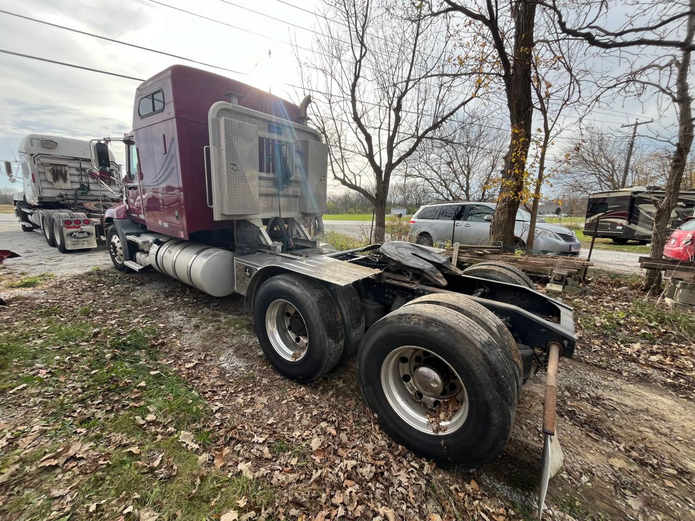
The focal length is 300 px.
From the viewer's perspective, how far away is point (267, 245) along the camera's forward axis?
4.68 meters

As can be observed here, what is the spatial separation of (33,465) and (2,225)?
23.4 metres

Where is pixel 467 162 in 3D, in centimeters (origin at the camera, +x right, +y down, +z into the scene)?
(802, -656, 1986)

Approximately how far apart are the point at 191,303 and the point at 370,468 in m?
4.56

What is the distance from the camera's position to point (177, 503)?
1969 mm

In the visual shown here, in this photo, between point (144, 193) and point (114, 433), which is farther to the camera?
point (144, 193)

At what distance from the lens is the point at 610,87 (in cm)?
586

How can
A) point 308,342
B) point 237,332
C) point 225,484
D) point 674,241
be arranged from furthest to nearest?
point 674,241
point 237,332
point 308,342
point 225,484

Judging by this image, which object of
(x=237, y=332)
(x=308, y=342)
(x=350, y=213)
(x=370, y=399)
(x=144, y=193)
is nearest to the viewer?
(x=370, y=399)

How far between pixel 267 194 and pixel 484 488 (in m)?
4.50

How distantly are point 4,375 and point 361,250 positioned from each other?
4.31 meters

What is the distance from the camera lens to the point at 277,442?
2.50m

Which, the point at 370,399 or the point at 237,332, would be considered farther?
the point at 237,332

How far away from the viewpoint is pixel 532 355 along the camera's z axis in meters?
2.49

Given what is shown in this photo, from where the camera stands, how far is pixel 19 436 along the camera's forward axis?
94.2 inches

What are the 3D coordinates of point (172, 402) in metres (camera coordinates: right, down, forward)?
(-1.70, 1.39, 2.88)

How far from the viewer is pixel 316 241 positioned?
219 inches

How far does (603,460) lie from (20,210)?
827 inches

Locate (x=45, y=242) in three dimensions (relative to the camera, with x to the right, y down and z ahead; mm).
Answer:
(-11828, -691, 11609)

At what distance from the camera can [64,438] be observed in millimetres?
2393

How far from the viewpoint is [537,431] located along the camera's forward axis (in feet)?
8.79

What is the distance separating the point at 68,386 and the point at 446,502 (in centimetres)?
367

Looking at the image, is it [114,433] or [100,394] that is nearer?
[114,433]
